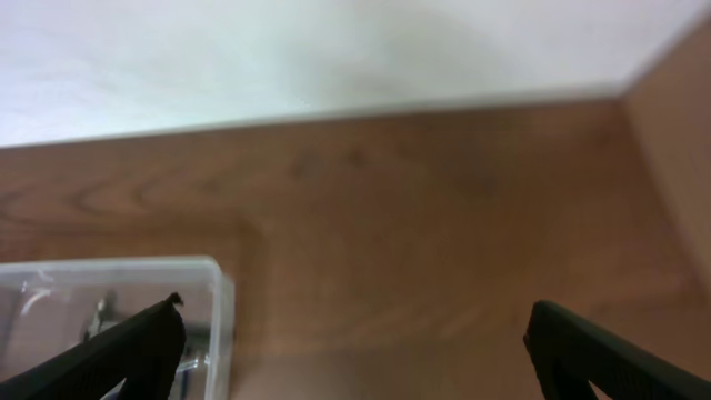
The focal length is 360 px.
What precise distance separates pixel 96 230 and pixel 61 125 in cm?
16.3

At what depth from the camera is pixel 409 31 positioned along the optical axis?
0.43 meters

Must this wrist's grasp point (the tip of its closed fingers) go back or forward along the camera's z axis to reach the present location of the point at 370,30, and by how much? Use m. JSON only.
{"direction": "forward", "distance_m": 0.330}

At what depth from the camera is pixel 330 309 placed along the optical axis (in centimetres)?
48.5

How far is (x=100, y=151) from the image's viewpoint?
0.57 meters

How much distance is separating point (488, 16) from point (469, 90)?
14.6cm

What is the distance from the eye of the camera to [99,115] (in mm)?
508

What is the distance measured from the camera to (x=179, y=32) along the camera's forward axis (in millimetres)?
388

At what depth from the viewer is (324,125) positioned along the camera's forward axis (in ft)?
1.92

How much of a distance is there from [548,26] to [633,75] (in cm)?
23.4

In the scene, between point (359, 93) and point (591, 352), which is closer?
point (591, 352)

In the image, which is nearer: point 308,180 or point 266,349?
point 266,349

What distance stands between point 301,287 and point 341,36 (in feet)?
1.07

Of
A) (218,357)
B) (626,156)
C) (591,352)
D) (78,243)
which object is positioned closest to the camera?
(591,352)

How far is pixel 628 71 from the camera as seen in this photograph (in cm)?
56.8

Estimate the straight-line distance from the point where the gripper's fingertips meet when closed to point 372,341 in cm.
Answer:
40.5

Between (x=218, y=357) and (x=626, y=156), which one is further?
(x=626, y=156)

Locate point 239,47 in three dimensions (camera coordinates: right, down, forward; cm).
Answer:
(-13.2, -17.7, 42.0)

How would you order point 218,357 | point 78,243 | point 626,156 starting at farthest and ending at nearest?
point 626,156
point 78,243
point 218,357

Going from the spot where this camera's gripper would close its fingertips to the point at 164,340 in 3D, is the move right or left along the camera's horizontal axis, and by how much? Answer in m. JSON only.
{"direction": "left", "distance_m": 0.046}

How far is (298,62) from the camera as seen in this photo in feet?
1.50

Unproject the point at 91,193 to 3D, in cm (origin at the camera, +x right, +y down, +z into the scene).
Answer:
(-39.6, -0.7, 54.3)

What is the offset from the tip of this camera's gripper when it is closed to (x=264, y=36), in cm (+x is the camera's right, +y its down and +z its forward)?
(-9.9, -22.0, 31.5)

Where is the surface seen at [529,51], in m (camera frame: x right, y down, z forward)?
(0.247, -0.205, 0.500)

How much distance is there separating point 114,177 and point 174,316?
1.848ft

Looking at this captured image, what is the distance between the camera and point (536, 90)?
23.13 inches
